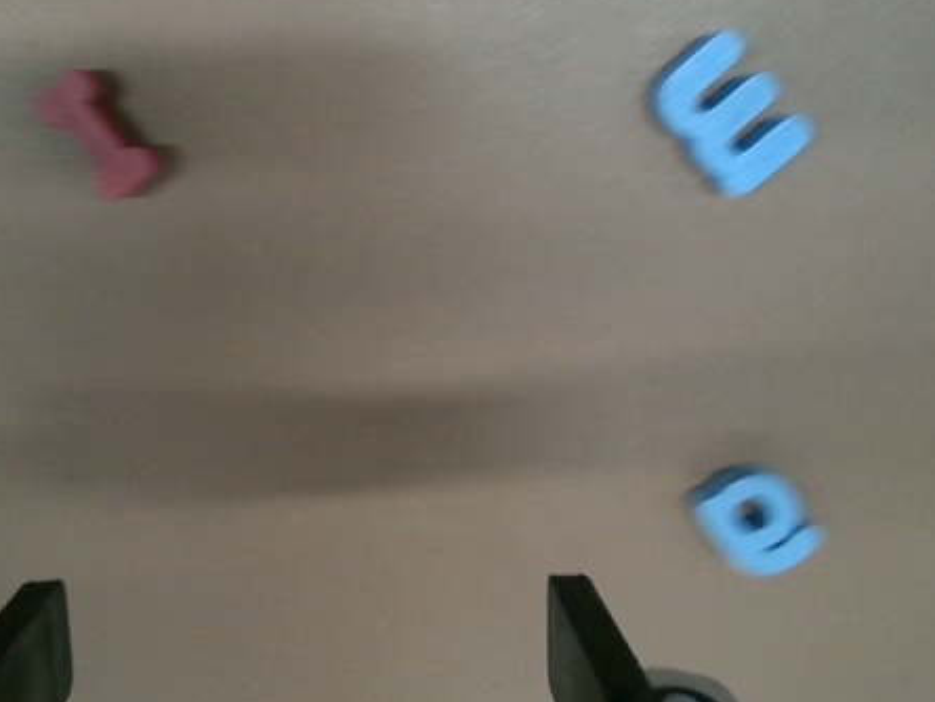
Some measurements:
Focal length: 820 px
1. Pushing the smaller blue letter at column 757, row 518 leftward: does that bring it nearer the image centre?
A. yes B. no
A. yes
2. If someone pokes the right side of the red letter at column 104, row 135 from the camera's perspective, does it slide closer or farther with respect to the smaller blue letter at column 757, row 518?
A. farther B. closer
A. farther
